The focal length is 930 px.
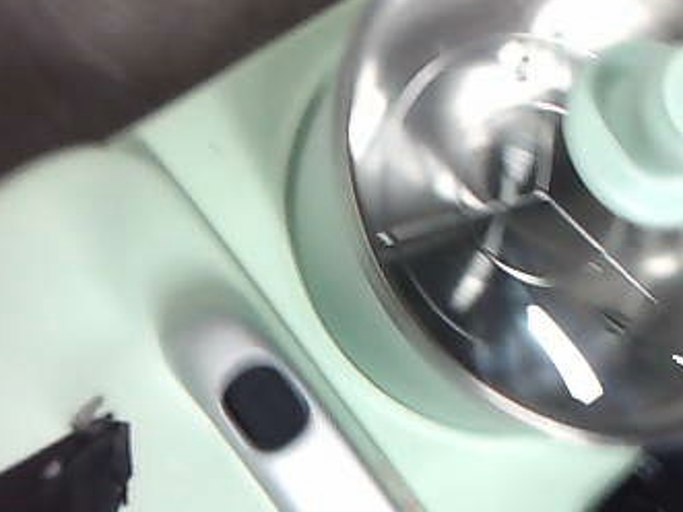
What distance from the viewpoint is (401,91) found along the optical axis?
0.835 ft

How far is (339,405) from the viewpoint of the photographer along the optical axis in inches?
11.98

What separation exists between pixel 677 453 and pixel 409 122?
0.166m

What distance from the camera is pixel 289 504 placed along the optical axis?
0.235 metres

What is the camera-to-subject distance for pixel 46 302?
0.266 m

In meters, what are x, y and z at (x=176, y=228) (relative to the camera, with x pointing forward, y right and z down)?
(0.276, -0.046, -0.008)

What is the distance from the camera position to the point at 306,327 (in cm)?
30.9

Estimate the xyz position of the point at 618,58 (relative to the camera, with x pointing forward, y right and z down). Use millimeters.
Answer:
(225, 68, -49)

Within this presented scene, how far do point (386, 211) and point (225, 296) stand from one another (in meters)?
0.059

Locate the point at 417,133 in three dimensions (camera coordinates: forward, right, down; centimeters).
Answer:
(25.9, 2.1, -3.4)

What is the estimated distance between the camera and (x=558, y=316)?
254 millimetres

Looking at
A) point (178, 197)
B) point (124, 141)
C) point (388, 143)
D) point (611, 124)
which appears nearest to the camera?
point (611, 124)

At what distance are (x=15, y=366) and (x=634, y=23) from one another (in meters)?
0.197

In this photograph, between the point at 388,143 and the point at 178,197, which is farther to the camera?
the point at 178,197

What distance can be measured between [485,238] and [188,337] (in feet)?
0.271

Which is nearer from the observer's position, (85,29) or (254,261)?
(254,261)

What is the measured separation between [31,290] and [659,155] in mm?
168

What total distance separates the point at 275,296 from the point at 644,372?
120 mm

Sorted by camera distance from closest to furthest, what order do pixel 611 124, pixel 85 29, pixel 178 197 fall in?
pixel 611 124 → pixel 178 197 → pixel 85 29

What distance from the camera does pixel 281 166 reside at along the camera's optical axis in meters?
0.317

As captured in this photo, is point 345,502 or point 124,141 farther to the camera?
point 124,141

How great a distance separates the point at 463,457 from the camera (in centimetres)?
31.5

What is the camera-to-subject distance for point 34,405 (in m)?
0.262
